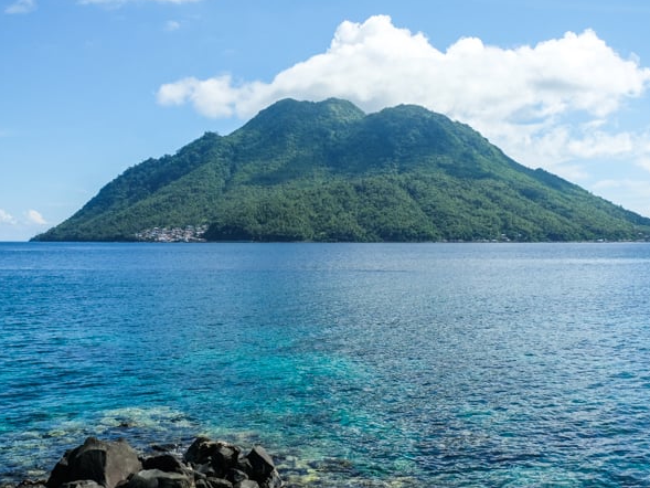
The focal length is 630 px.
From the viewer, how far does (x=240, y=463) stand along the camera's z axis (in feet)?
83.0

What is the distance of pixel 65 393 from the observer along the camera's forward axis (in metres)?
40.6

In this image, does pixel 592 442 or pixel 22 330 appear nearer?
pixel 592 442

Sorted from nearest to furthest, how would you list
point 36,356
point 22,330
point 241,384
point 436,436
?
point 436,436 < point 241,384 < point 36,356 < point 22,330

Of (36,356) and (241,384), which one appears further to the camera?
(36,356)

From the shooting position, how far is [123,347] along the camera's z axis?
2251 inches

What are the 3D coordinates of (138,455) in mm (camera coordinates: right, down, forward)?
(-7839, 8928, 26414)

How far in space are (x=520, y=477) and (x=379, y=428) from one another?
8720 millimetres

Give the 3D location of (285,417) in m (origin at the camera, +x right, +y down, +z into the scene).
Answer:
(-2.20, 9.70, 34.66)

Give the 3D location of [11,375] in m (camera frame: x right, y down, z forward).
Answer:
(-22.19, 9.43, 45.15)

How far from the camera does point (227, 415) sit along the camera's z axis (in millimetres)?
35512

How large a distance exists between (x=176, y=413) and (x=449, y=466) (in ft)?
55.9

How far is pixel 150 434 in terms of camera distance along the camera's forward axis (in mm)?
32241

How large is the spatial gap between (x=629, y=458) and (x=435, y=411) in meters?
10.8

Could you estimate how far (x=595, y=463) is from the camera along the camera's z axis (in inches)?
1029

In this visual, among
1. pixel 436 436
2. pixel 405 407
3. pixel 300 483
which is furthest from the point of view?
pixel 405 407

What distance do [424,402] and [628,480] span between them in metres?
14.0

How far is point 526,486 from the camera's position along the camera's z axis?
78.8 ft

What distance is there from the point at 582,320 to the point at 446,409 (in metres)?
40.9

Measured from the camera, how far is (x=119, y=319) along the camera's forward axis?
7516cm

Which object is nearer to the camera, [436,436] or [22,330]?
[436,436]

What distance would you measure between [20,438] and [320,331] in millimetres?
35907

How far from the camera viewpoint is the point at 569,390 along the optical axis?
38.2 meters
